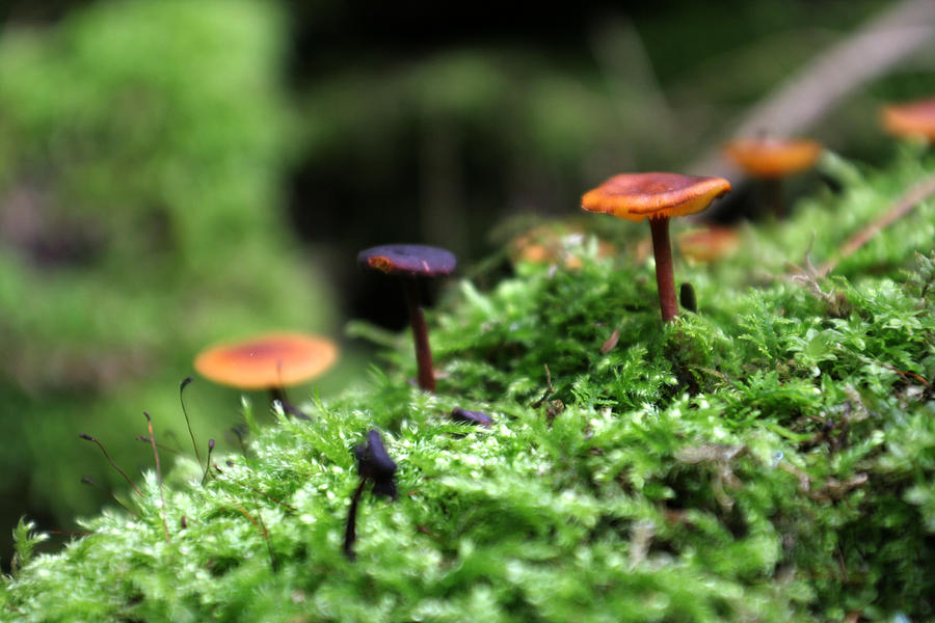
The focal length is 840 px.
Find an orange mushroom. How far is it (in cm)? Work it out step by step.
Location: (658, 212)
Endpoints: (644, 173), (677, 313)
Size in pixels = √((677 - 644)² + (313 - 173)²) = 144 px
Real size ≈ 1.9 cm
Distance from the camera = focal length · real size / size in pixels = 840 · 1.9 / 144 = 11.1 cm
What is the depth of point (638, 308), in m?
0.129
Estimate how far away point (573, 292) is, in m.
0.134
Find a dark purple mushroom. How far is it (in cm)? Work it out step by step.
Location: (408, 274)
Endpoints: (403, 244), (433, 390)
Size in pixels = √((433 - 403)² + (390 - 244)²) = 149 px
Real size ≈ 2.1 cm
Distance from the camera = focal length · real size / size in pixels = 840 · 2.1 / 149 = 11.8 cm
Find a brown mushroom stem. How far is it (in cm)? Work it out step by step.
Location: (420, 335)
Endpoints: (408, 278), (430, 390)
Size in pixels = √((430 - 408)² + (390 - 278)²) = 114 px
Real size ≈ 1.7 cm
Distance from the camera = focal length · real size / size in pixels = 840 · 1.7 / 114 = 12.5 cm
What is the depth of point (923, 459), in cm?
9.0
